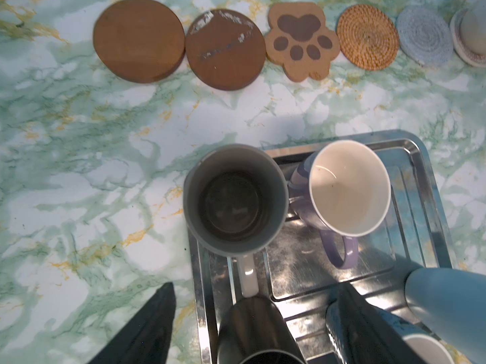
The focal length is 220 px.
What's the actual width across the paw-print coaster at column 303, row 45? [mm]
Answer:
That'd be about 114 mm.
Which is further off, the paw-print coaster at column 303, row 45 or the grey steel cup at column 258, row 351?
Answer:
That would be the paw-print coaster.
